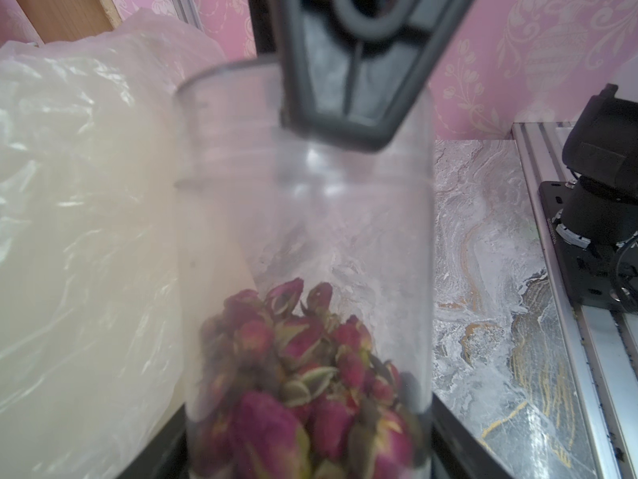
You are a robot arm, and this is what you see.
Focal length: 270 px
The spot at (579,27) has a depth from the camera of 44.1 cm.
Along the camera's viewing axis, the spot at (79,418) is 8.7 cm out.
Out of the bin liner at (36,206) and the spot at (133,126), the one further from the camera is the spot at (133,126).
The depth of the spot at (587,212) is 29.5 cm.
